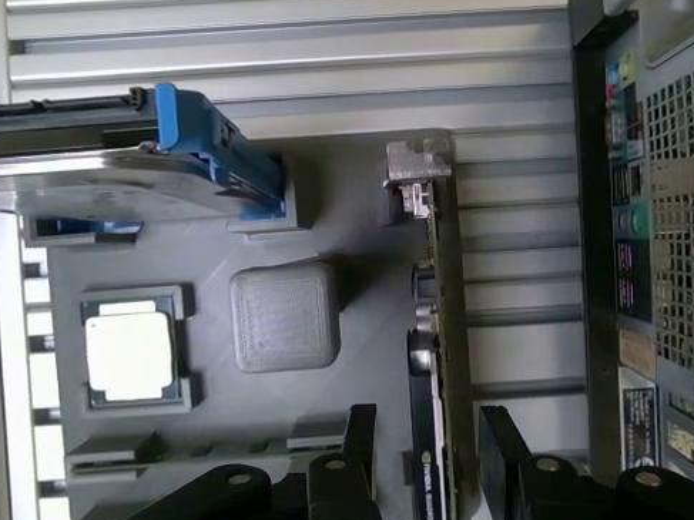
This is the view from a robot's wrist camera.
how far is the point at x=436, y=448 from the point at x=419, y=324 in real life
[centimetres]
~4.9 centimetres
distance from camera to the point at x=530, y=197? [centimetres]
~29.0 centimetres
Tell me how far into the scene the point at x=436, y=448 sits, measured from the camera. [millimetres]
~221 millimetres
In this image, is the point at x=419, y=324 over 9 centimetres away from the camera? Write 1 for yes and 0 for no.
1
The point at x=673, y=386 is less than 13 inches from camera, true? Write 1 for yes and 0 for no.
1
